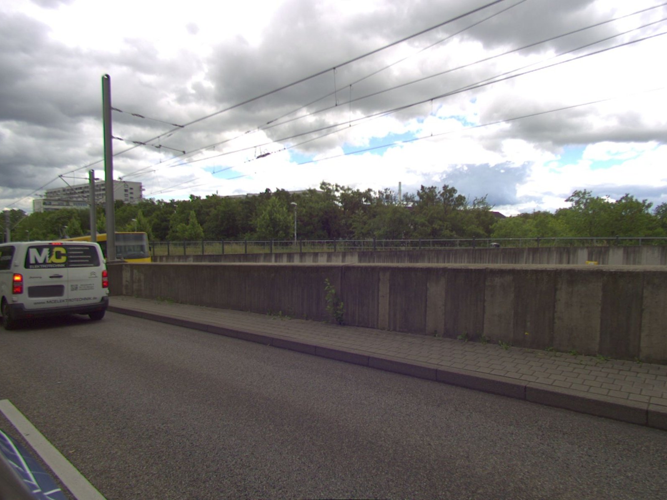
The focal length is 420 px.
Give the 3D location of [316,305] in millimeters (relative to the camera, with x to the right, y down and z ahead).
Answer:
(-312, 1011, 7811)

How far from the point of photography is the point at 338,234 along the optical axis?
2884 inches

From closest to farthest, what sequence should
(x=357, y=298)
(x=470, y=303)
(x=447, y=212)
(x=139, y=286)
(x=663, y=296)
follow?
(x=663, y=296) < (x=470, y=303) < (x=357, y=298) < (x=139, y=286) < (x=447, y=212)

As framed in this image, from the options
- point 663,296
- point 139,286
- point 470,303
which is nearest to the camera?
point 663,296

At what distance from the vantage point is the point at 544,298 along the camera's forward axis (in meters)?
5.13

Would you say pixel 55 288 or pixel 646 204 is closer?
pixel 55 288

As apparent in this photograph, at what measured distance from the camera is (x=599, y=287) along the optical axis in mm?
4755

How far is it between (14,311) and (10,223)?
174 feet

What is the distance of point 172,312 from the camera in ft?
32.6

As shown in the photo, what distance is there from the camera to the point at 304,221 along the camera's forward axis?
202ft

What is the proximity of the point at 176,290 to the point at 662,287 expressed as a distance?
10.5 meters

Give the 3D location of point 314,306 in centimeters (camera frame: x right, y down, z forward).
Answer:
(-35, 104, 784)

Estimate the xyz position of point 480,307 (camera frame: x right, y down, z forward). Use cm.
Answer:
(204, 78, 570)

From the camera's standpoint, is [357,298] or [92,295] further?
[92,295]

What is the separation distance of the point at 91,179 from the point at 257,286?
25834 mm

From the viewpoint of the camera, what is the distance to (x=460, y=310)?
5900 mm

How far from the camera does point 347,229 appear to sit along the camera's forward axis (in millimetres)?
61741

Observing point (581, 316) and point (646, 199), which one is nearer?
point (581, 316)

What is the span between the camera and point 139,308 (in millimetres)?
11102

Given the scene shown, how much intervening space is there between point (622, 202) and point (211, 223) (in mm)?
63549

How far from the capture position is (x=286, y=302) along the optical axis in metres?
8.40

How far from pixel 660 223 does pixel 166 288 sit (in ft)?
135

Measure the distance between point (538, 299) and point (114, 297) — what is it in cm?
812
